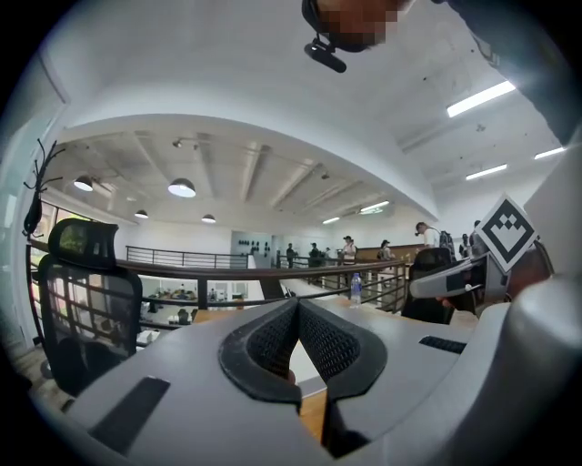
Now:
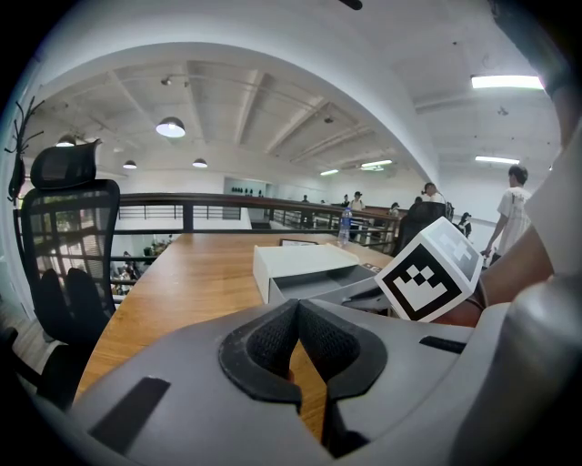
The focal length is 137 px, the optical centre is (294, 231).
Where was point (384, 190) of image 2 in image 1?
[386, 230]
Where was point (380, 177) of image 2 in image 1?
[380, 217]
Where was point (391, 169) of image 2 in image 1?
[389, 209]
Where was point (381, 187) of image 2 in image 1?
[383, 227]
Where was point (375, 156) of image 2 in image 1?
[372, 199]
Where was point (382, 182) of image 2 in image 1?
[383, 222]
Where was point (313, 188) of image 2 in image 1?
[317, 237]
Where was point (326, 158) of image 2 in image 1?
[326, 208]
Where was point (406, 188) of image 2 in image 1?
[407, 224]
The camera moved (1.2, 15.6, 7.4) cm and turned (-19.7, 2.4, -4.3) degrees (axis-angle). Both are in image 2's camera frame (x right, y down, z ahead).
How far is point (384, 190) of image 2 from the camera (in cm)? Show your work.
Same point in image 1: (386, 230)
Lens distortion: too large to triangulate
Depth by eye ≈ 494.5 cm
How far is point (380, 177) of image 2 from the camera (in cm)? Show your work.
Same point in image 1: (380, 217)
Lens distortion: too large to triangulate
Depth by eye ≈ 498.2 cm
